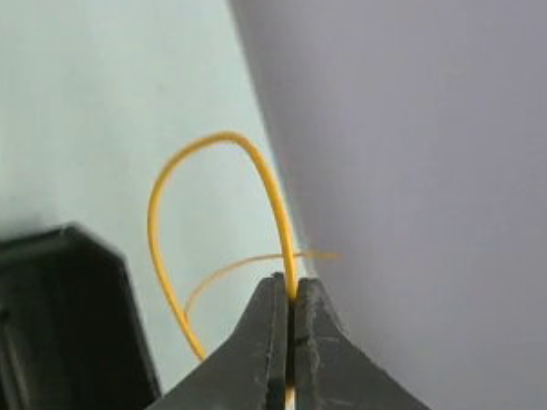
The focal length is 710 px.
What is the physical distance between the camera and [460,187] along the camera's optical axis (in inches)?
34.13

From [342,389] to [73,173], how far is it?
0.612 metres

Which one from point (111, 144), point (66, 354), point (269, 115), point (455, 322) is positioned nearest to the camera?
point (66, 354)

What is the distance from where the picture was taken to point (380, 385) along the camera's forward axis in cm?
8.7

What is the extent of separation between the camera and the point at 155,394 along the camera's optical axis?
58.0 centimetres

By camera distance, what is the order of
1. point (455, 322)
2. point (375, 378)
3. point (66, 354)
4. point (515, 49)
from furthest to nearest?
point (455, 322)
point (515, 49)
point (66, 354)
point (375, 378)

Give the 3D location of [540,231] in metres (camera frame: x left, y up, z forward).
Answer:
(-0.313, -0.031, 0.820)

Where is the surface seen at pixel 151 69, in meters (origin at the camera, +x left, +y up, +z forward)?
(0.133, 0.148, 0.782)

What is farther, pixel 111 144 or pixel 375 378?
pixel 111 144

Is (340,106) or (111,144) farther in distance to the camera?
(340,106)

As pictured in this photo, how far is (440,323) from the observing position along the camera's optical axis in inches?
35.69

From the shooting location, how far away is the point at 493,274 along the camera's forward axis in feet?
2.818

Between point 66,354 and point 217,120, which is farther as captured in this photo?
point 217,120

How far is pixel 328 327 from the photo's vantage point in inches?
4.39

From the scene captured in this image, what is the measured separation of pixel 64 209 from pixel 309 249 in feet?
1.408

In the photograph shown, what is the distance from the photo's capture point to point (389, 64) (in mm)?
898

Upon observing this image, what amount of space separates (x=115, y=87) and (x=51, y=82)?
78mm

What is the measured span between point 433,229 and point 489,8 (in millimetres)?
277

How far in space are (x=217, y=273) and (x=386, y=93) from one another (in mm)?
323

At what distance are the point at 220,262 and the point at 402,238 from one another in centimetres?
25.8

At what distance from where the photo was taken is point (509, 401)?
0.869 meters

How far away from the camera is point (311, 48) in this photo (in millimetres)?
954

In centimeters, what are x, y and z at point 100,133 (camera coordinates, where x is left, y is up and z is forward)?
(16.9, 7.0, 70.3)
